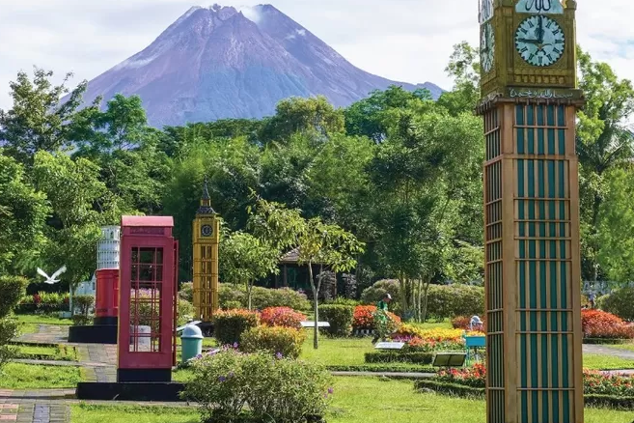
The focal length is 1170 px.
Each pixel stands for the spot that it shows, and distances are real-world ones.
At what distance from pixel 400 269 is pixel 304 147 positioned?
1669 cm

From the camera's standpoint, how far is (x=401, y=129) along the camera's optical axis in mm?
44254

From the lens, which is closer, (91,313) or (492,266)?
(492,266)

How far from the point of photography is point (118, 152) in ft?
196

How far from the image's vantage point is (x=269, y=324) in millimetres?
28070

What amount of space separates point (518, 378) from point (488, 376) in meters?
0.51

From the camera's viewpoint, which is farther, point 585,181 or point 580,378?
point 585,181

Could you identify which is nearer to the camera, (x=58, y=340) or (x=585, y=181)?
(x=58, y=340)

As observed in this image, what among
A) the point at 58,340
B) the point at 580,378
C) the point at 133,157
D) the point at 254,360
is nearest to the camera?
the point at 580,378

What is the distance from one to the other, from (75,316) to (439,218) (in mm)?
13469

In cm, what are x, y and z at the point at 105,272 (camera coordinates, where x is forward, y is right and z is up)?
(3010, -540, -157)

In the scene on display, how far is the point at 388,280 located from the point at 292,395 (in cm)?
3319

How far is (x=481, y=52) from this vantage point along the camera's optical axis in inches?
497

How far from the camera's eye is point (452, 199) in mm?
44034

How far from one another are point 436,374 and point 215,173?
32320mm

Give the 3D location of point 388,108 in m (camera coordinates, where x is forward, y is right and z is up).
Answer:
(66.22, 4.03, 5.80)

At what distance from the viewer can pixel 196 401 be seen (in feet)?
51.5

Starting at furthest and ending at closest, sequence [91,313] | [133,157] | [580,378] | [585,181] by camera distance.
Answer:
[133,157] > [585,181] > [91,313] > [580,378]

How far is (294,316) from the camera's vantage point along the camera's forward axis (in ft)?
96.0

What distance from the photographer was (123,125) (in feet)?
201

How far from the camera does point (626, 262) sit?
130 ft

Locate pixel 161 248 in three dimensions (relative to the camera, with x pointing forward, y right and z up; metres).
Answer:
(18.39, -2.43, -0.58)

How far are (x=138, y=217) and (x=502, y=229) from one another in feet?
26.4
